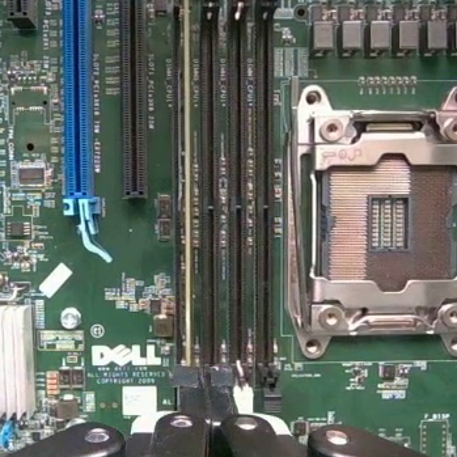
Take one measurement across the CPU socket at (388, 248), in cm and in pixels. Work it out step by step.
True span ~ 8.3 cm
Edge pixels: (387, 112), (389, 335)
Span in the image = sqrt((389 - 387)**2 + (335 - 112)**2) = 223 px
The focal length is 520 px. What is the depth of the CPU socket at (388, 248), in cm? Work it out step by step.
Depth = focal length * true span / span in the image = 520 * 8.3 / 223 = 19.4 cm
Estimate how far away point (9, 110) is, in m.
0.20
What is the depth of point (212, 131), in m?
0.19
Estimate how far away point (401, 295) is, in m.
0.19
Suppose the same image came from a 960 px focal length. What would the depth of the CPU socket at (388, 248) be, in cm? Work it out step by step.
Depth = focal length * true span / span in the image = 960 * 8.3 / 223 = 35.7 cm
